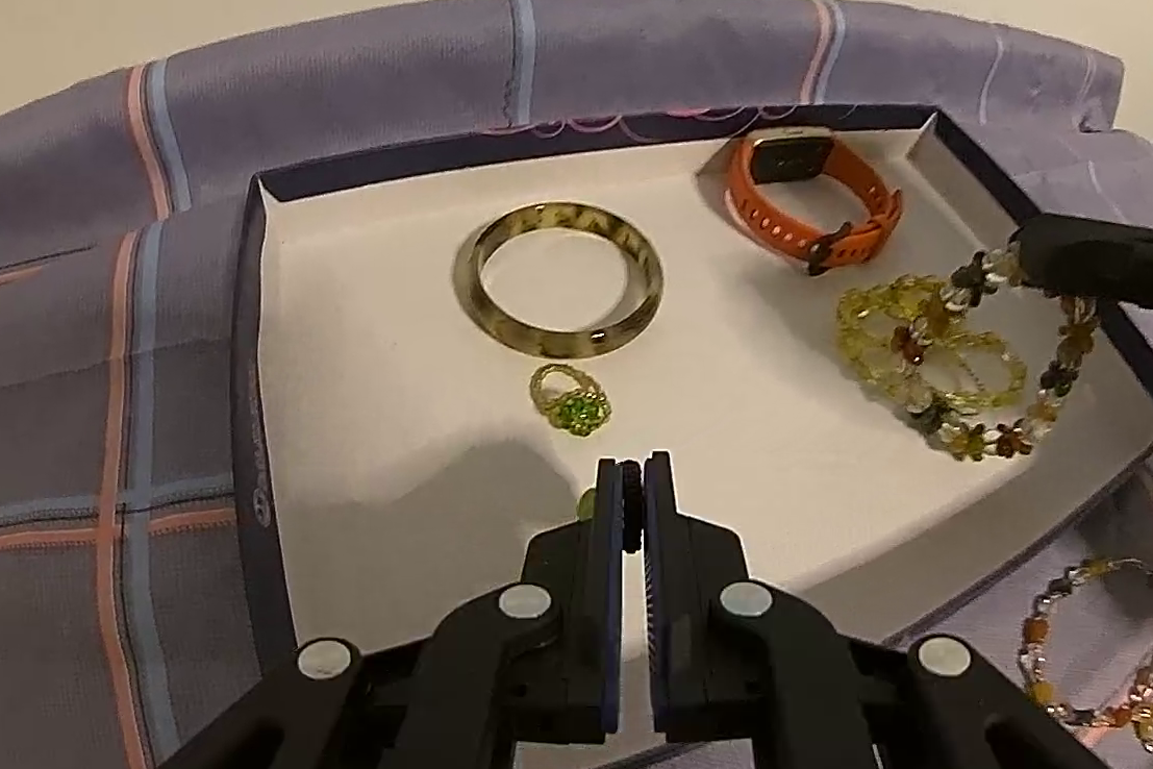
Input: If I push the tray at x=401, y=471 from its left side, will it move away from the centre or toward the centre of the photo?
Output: toward the centre
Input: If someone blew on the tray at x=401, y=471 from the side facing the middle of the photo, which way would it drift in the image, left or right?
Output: left
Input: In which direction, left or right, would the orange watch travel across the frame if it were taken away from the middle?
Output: right
